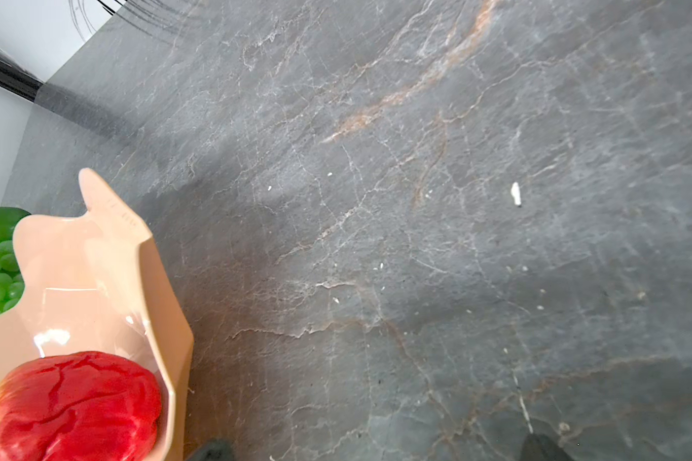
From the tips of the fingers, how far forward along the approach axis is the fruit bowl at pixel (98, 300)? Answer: Approximately 5.6 in.
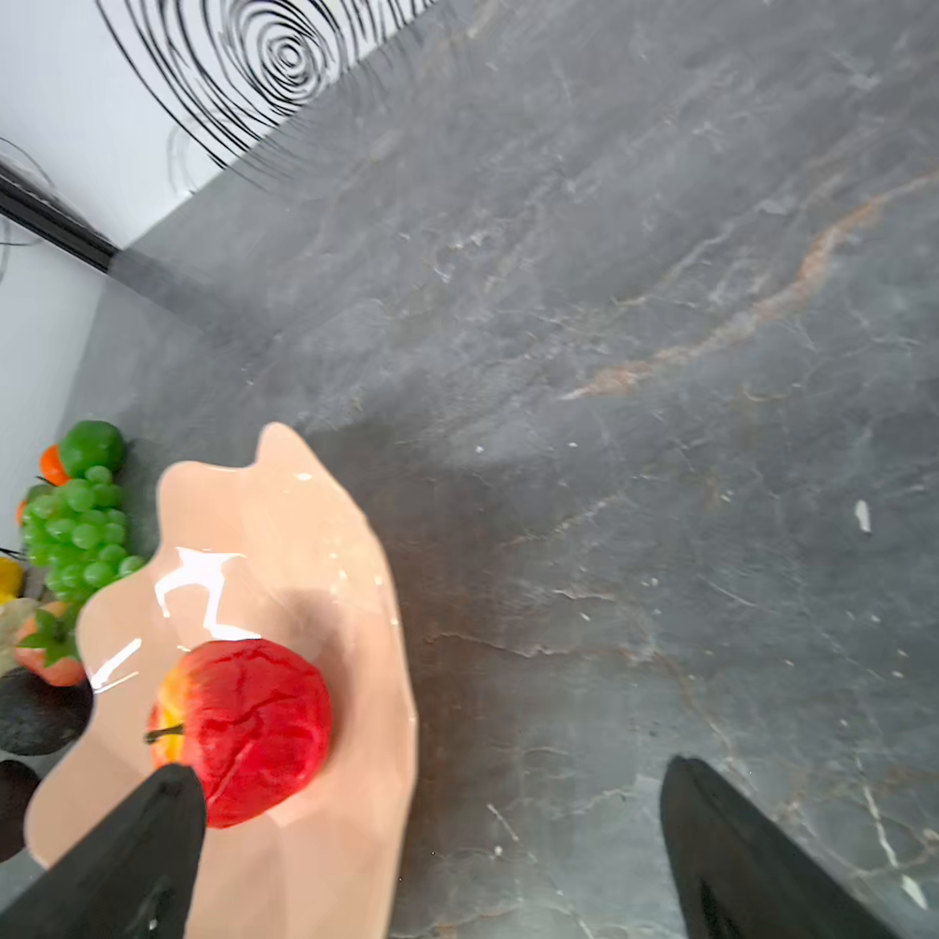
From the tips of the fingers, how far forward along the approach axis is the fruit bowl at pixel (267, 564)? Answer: Approximately 7.2 in.
